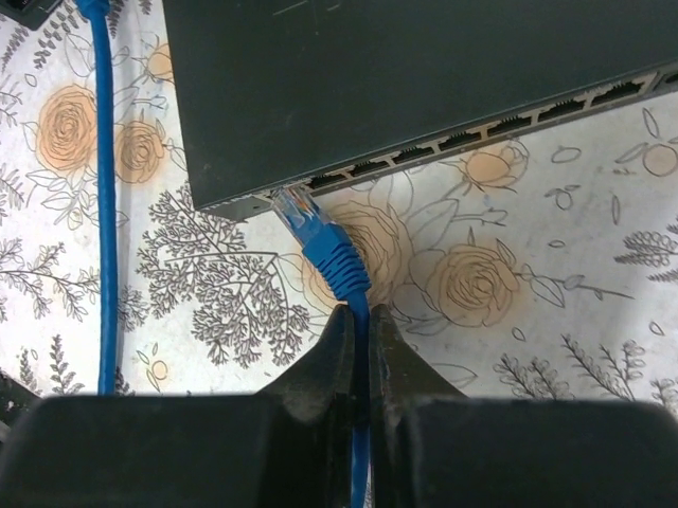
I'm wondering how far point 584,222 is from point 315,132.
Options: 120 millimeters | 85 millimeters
85 millimeters
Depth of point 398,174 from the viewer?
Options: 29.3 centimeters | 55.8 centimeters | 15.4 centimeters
15.4 centimeters
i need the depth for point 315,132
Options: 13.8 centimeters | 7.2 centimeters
13.8 centimeters
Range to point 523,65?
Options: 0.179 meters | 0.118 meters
0.118 meters
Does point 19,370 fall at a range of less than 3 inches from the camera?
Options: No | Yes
No
